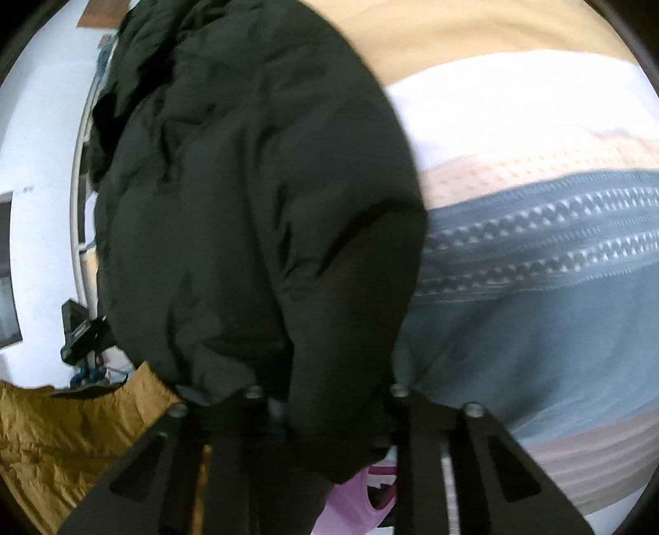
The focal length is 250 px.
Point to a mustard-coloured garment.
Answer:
(61,436)

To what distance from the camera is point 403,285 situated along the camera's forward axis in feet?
0.303

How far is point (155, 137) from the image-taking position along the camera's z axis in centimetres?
12.4

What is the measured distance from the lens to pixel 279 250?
0.104m

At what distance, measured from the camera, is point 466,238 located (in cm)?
8.9

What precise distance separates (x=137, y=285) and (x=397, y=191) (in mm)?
167

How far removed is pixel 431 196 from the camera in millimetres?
94

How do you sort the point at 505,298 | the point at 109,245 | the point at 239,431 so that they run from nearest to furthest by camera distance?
the point at 239,431 < the point at 505,298 < the point at 109,245

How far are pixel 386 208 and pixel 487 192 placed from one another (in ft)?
0.136

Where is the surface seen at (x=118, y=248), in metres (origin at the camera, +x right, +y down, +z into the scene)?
(-0.156, -0.021, 0.142)

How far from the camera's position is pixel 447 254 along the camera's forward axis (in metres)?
0.096

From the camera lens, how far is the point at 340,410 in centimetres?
8.3

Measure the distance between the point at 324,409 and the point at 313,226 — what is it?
0.068 meters

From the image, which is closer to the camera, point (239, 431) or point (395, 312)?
point (239, 431)

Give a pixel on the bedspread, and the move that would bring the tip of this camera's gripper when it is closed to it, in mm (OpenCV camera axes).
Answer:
(535,205), offset (78, -63, -61)

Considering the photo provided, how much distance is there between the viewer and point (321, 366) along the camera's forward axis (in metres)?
0.086

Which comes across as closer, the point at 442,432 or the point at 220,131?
the point at 442,432

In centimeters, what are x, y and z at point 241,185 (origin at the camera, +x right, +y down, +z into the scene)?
(-3.8, -4.1, 10.4)

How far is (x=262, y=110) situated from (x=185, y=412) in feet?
0.418
